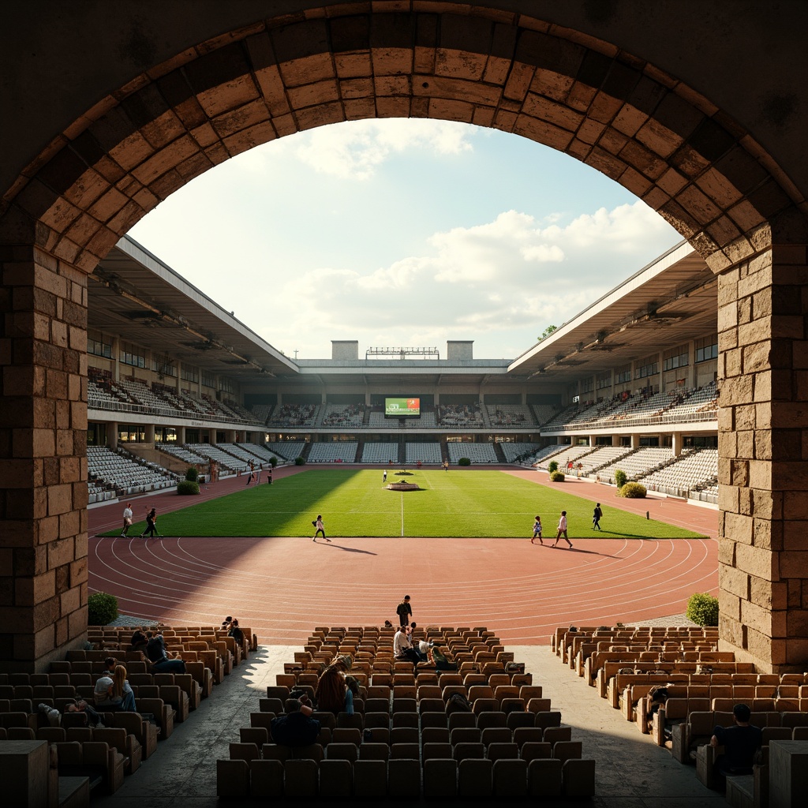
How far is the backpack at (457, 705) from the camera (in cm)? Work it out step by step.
Edge pixels: (445, 706), (471, 706)
True size ≈ 32.3 cm
Size in the image = 471 - 445 = 26 px
Focal length ≈ 510 px
Depth = focal length × true size / size in the image = 510 × 32.3 / 26 = 633.6 cm
